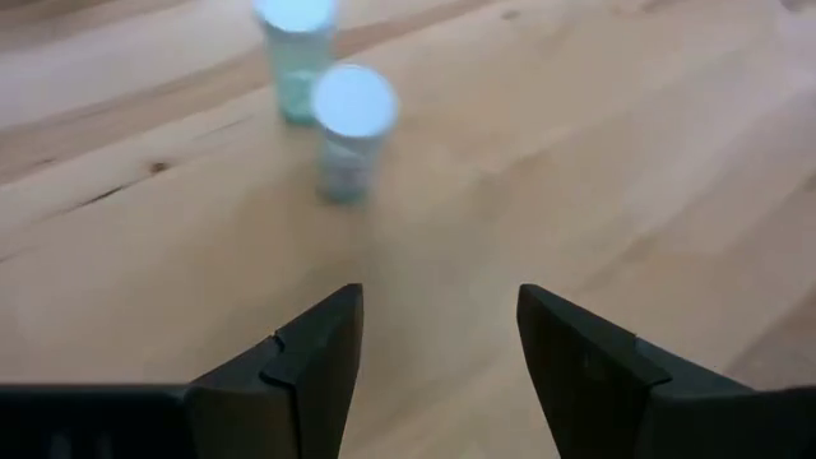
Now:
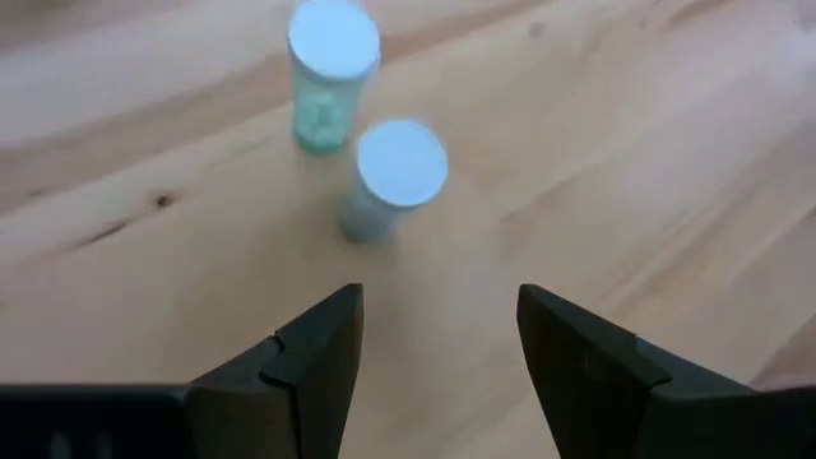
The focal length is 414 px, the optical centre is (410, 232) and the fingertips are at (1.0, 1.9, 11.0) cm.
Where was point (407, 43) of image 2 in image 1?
[384, 30]
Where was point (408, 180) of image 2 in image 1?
[357, 114]
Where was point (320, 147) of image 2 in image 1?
[302, 119]
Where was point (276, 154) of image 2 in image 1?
[261, 128]
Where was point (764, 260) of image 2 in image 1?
[757, 230]
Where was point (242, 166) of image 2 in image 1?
[230, 138]
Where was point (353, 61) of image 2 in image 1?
[312, 20]
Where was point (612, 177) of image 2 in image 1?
[592, 146]
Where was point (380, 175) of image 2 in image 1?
[335, 114]
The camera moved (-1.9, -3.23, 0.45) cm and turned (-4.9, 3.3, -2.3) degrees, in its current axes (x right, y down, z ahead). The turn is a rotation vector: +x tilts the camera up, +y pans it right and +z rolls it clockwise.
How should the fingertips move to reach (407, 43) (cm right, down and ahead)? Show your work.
In image 1: (384, 30)
Lens distortion: small
Without the rotation = (384, 30) rotated by (4.9, -3.3, 2.3) degrees = (367, -18)
Parallax in y = -18 - 43 = -61 px
Pixels from centre = -18 - 232 = -250 px
Depth = (focal length * move down - pixels from centre * move ahead) / parallax = (414 * (-3.23) - (-250) * 0.45) / (-61) = (-1337.22 - (-112.5)) / (-61) = -1224.72 / (-61) = 20.1 cm
Right of the camera = (x - centre x) * depth / focal length = (407 - 410) * 20.1 / 414 = -0.1 cm
Down from the camera = (y - centre y) * depth / focal length = (43 - 232) * 20.1 / 414 = -9.2 cm
From the fingertips = (right, down, depth) - fingertips = (-0.1, -9.2, 20.1) - (1.0, 1.9, 11.0) = (-1.1, -11.1, 9.1) cm
Between the fingers? no
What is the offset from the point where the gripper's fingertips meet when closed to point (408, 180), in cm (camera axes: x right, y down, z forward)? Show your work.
In image 1: (357, 114)
Lens distortion: small
Without the rotation = (357, 114) rotated by (4.9, -3.3, 2.3) degrees = (336, 71)
Parallax in y = 71 - 180 = -109 px
Pixels from centre = 71 - 232 = -161 px
Depth = (focal length * move down - pixels from centre * move ahead) / parallax = (414 * (-3.23) - (-161) * 0.45) / (-109) = (-1337.22 - (-72.45)) / (-109) = -1264.77 / (-109) = 11.6 cm
Right of the camera = (x - centre x) * depth / focal length = (408 - 410) * 11.6 / 414 = -0.1 cm
Down from the camera = (y - centre y) * depth / focal length = (180 - 232) * 11.6 / 414 = -1.5 cm
From the fingertips = (right, down, depth) - fingertips = (-0.1, -1.5, 11.6) - (1.0, 1.9, 11.0) = (-1.1, -3.4, 0.6) cm
Between the fingers? no
